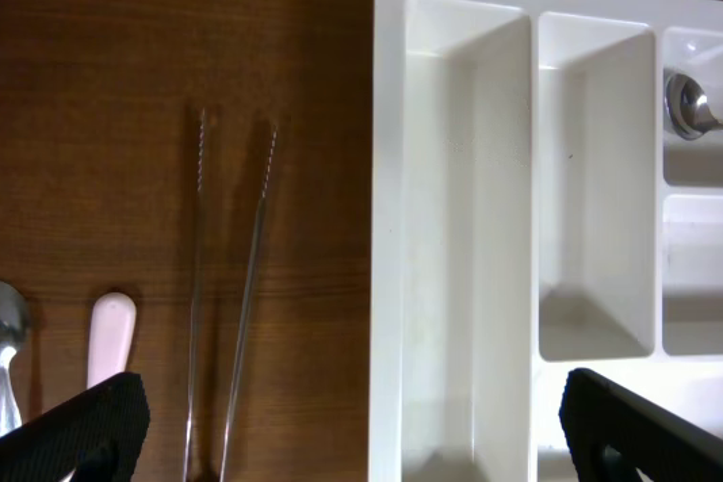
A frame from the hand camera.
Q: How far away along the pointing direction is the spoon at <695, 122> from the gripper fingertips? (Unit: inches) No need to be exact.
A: 9
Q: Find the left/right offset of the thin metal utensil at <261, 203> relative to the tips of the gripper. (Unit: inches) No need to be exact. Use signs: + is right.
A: -2
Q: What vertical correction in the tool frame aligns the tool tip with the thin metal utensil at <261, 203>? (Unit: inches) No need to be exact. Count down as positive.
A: 1
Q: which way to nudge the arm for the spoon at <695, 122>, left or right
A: right
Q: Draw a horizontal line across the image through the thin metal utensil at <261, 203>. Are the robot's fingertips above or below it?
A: below
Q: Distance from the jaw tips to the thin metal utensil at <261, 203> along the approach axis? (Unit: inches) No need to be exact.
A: 7
